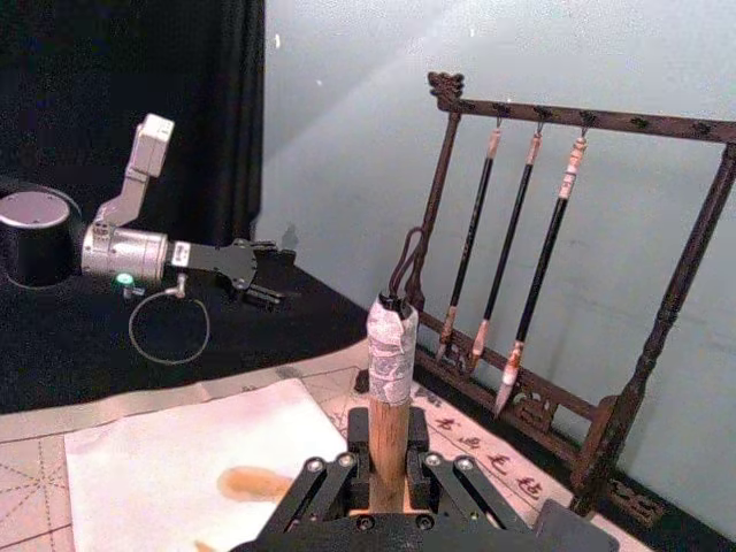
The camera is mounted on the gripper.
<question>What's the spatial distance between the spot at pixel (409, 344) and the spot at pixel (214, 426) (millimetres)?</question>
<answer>approx. 380 millimeters</answer>
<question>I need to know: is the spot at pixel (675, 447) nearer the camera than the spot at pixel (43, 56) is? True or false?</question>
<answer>true</answer>
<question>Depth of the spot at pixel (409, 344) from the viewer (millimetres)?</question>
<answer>approx. 123 millimeters</answer>
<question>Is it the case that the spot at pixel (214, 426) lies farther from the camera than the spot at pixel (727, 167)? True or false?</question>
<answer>true</answer>
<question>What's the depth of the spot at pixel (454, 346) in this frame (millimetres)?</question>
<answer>approx. 499 millimeters</answer>
